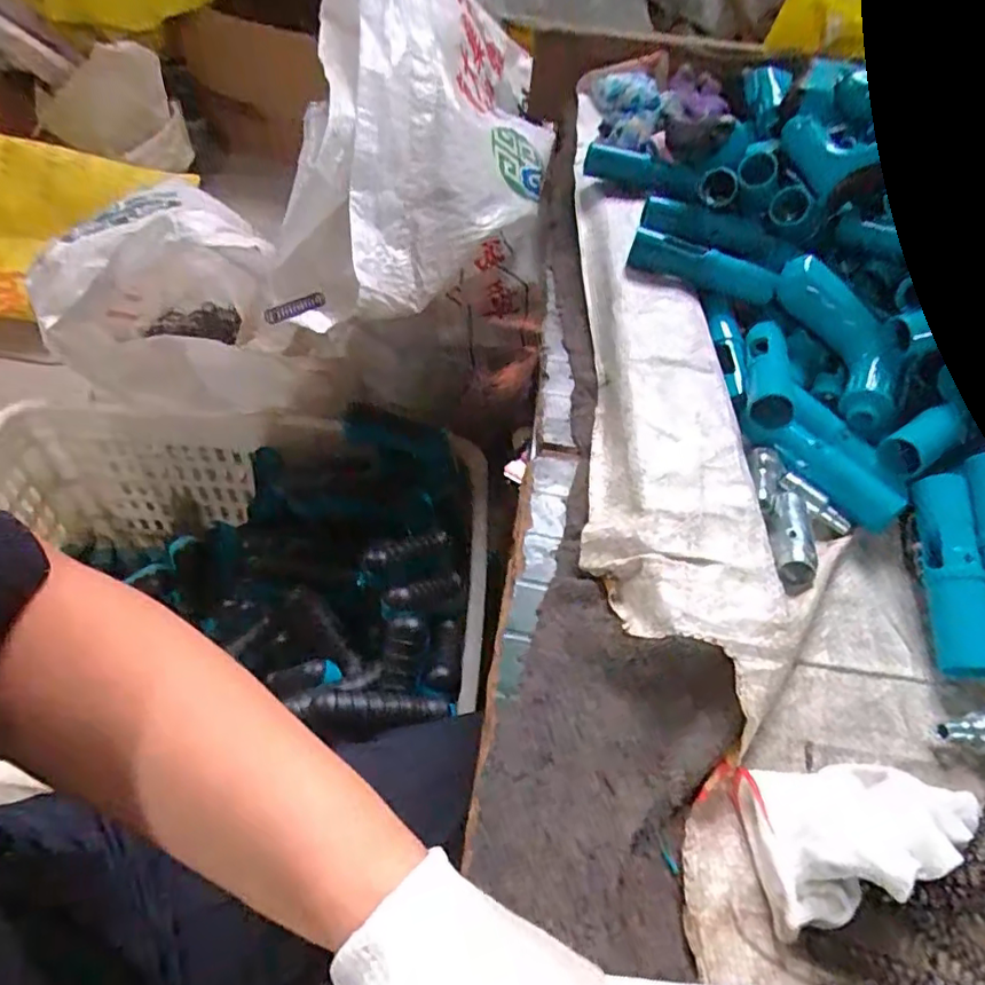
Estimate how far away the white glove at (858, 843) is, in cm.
29.0
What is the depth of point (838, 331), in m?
0.456
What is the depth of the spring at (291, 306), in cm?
55.8
